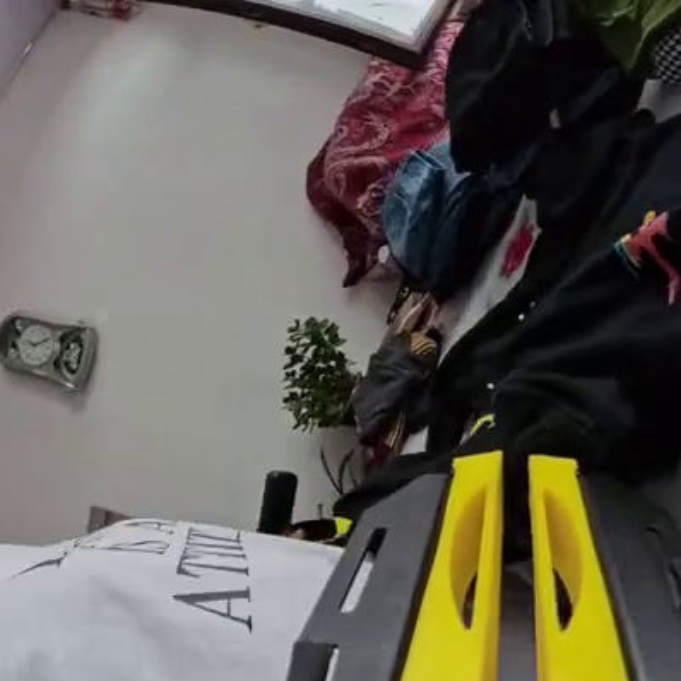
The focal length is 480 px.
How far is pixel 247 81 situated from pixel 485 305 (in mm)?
2162

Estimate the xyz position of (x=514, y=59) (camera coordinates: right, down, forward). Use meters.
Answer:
(0.264, -0.515, 0.766)

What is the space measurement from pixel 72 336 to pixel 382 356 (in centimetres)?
173.0

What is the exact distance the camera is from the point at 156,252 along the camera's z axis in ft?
8.127

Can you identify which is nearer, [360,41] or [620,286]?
[620,286]

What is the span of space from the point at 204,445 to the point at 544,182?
201.7 centimetres

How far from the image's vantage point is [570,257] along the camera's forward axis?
2.476 ft

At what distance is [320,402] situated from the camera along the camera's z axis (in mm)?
1937

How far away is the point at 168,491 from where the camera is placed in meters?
2.328

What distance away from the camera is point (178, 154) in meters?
2.549

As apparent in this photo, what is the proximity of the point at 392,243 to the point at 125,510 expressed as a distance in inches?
73.60

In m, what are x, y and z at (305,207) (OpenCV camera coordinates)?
(-0.199, -0.682, 2.539)

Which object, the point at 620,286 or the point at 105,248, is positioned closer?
the point at 620,286

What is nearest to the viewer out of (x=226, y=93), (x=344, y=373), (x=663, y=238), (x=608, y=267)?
(x=663, y=238)

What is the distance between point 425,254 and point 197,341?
1430 mm

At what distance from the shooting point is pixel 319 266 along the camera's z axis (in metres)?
2.498

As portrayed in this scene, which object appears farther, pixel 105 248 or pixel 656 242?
pixel 105 248

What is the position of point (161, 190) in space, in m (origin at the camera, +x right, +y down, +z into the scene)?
(-0.958, -0.801, 2.522)

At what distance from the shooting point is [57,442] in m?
2.342

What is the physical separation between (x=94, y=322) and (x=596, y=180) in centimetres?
239.0

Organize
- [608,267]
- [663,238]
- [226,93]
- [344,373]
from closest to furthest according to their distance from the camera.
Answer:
[663,238] → [608,267] → [344,373] → [226,93]

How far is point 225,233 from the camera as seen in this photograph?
250.5cm

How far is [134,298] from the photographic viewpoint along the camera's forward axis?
2.442 meters
